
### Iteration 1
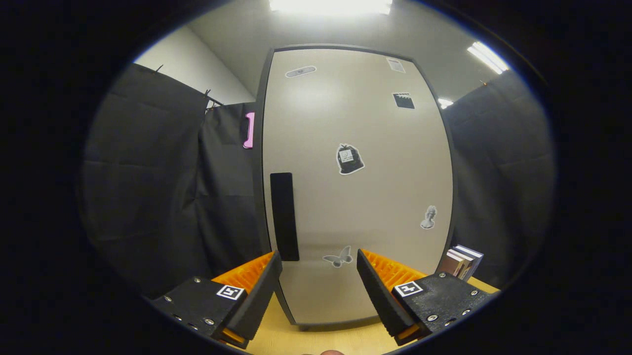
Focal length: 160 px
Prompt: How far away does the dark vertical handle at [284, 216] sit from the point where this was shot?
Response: 8.4 inches


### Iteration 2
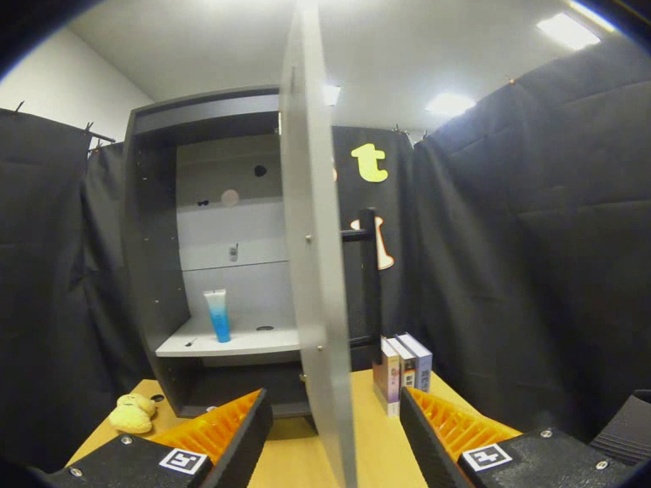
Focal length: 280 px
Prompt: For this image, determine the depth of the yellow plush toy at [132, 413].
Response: 19.4 inches

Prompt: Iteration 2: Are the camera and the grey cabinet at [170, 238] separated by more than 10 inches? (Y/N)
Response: Y

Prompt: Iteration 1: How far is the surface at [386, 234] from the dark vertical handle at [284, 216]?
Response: 6.4 inches

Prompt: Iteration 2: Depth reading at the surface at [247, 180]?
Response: 30.7 inches

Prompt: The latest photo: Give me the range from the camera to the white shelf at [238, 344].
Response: 20.6 inches

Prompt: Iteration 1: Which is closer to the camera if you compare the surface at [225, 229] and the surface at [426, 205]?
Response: the surface at [426, 205]

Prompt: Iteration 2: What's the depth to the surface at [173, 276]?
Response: 26.5 inches

